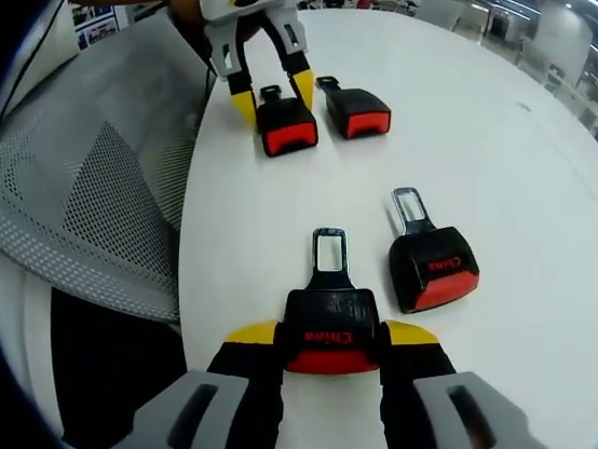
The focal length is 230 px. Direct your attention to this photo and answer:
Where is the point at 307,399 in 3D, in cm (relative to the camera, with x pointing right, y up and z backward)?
(0.2, -10.2, -10.5)

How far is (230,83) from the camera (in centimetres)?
18.9

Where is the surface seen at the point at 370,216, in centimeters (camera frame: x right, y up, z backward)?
(5.5, 0.6, -17.1)

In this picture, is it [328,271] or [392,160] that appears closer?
[328,271]

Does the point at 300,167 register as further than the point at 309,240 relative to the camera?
Yes

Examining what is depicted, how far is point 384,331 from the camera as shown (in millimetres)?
96

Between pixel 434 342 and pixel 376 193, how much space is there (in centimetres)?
13.3

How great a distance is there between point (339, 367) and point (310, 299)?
4.2 centimetres

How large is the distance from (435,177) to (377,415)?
204 mm

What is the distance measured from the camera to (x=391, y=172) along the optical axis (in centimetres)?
19.6

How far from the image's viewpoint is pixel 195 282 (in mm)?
153

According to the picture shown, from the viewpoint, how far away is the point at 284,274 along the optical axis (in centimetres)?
15.1

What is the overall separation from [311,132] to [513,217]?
0.223m

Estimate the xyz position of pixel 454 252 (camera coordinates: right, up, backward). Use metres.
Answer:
(0.096, -0.017, -0.117)

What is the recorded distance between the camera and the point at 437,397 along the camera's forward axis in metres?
0.042

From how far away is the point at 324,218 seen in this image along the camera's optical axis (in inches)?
6.81

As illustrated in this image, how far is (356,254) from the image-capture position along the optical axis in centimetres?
15.4

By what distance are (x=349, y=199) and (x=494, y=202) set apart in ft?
0.511

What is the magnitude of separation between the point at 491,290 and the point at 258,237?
186 mm

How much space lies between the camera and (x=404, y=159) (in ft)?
0.672
